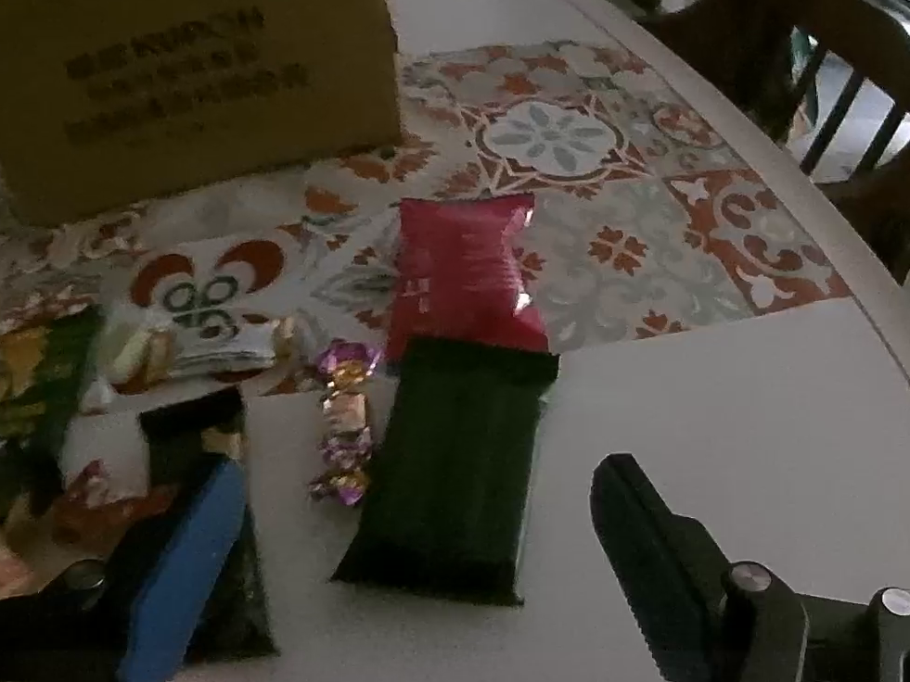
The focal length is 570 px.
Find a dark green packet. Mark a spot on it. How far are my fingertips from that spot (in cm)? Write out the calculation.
Where the fingertips would meet: at (422, 460), depth ≈ 12.9 cm
Dark green packet: at (442, 524), depth ≈ 14.7 cm
Ahead = object depth - fingertip depth = 14.7 - 12.9 = 1.8 cm
Right of the fingertips ≈ 0.6 cm
Down from the fingertips ≈ 2.3 cm
Straight-line distance = √(ahead² + right² + down²) = √(1.8² + 0.6² + 2.3²) = 3.0 cm
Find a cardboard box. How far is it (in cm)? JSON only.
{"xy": [211, 34], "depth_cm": 23.1}
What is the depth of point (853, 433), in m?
0.161
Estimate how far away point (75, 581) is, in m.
0.066
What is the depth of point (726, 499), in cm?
15.4
